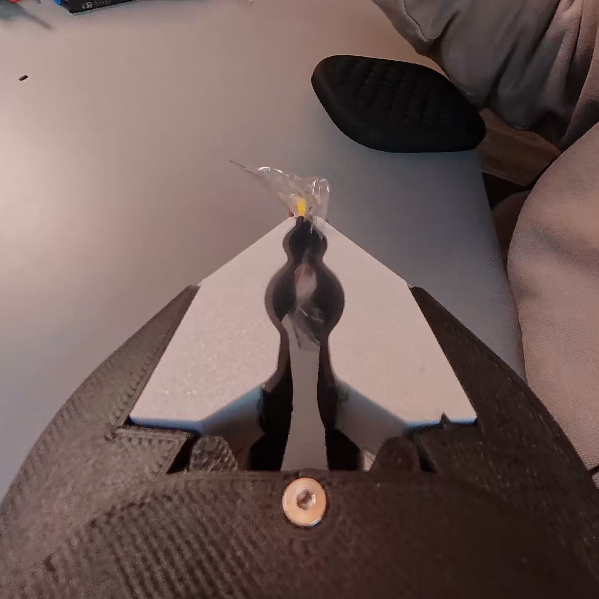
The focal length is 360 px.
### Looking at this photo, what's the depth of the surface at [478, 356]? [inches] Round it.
3 inches

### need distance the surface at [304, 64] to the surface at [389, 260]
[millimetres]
235 millimetres

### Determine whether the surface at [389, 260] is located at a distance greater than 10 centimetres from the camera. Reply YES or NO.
YES

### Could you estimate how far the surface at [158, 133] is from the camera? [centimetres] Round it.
24 centimetres

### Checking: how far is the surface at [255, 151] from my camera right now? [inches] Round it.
10 inches

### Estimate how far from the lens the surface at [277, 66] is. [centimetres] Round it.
32 centimetres

